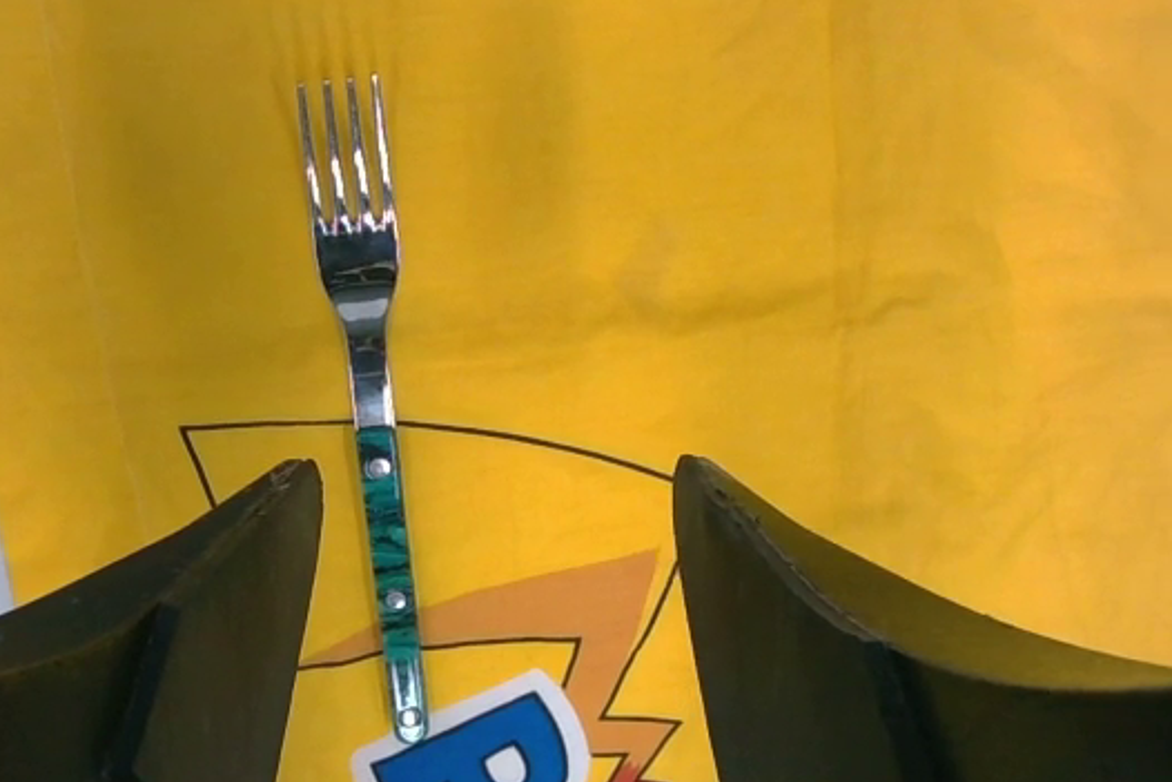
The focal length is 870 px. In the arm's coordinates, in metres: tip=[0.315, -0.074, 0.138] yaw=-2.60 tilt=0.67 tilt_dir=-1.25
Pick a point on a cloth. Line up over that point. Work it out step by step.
Cloth: at (792, 143)
Going straight down, the gripper lands at: (435, 347)
Gap right in the image ≈ 0.109 m
Gap up in the image ≈ 0.058 m
Image right, in the arm's axes = (cos(yaw), sin(yaw)) = (cos(-2.60), sin(-2.60)) = (-0.857, -0.516)
Image up, in the arm's axes = (-sin(yaw), cos(yaw)) = (0.516, -0.857)
Move = gap right × image right + gap up × image up = 0.109 × (-0.857, -0.516) + 0.058 × (0.516, -0.857) = (-0.063, -0.106) m
Target = tip + move = (0.315, -0.074) + (-0.063, -0.106) = (0.252, -0.180) m
Length of the move = √((-0.063)² + (-0.106)²) = 0.123 m
Lined up before moving (within 0.02 m)? 0.123 ≥ 0.02, so no
